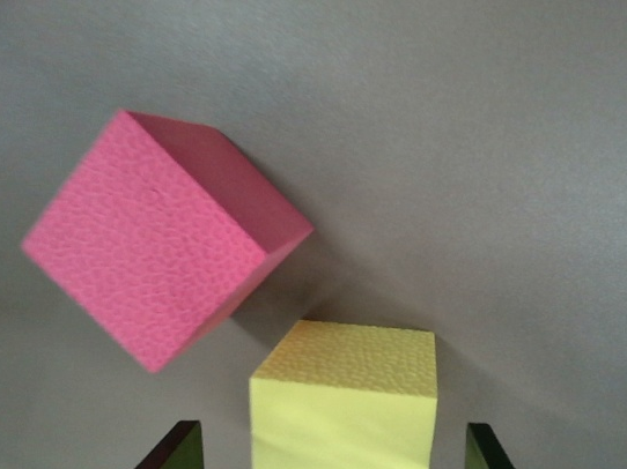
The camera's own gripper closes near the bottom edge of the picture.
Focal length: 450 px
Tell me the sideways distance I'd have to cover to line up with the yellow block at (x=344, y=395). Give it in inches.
right by 0.2 inches
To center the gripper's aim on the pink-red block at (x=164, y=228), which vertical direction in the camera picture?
up
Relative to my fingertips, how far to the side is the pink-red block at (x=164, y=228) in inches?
left by 1.9 inches
